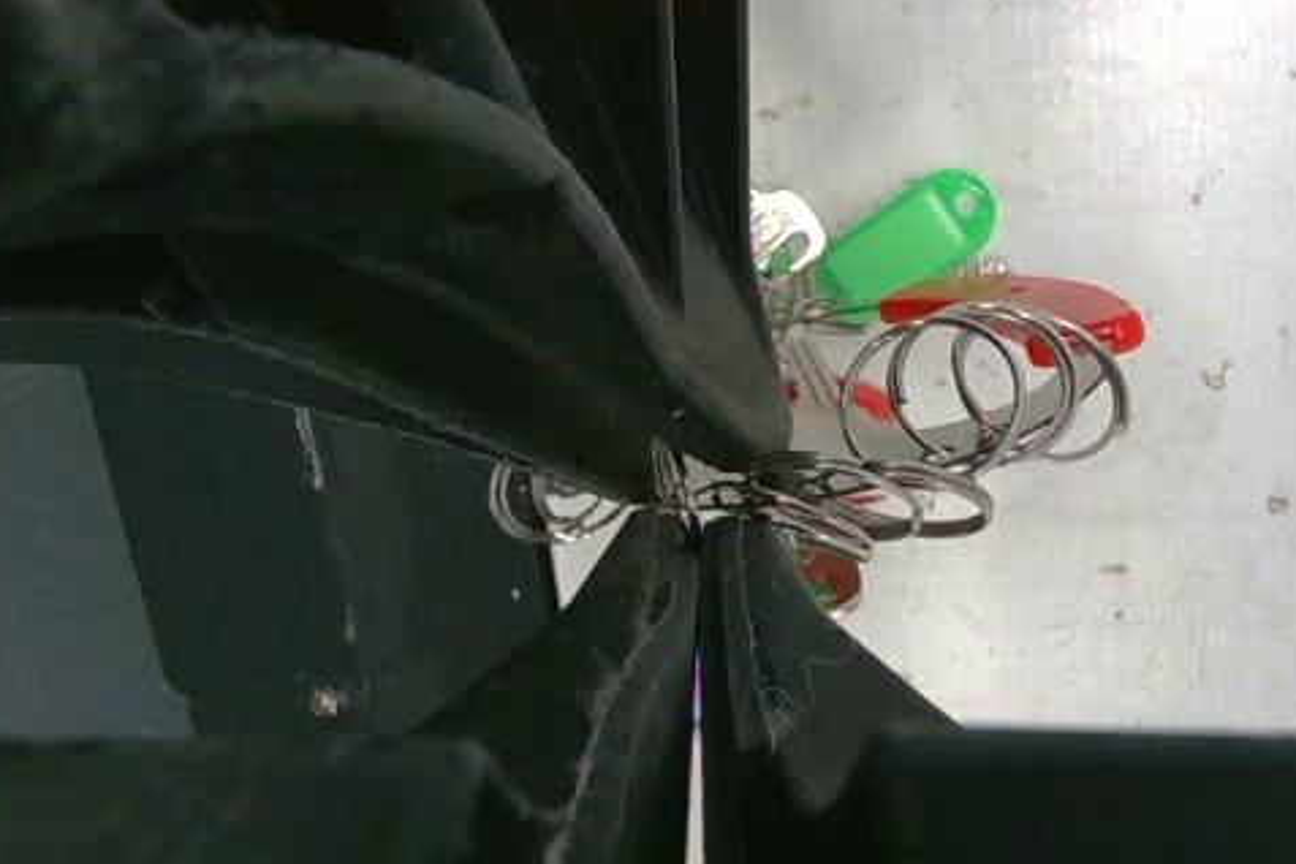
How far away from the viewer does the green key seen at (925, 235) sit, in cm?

28.2 centimeters

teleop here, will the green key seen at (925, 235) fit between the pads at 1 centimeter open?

No

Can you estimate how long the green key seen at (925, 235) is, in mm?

48 millimeters

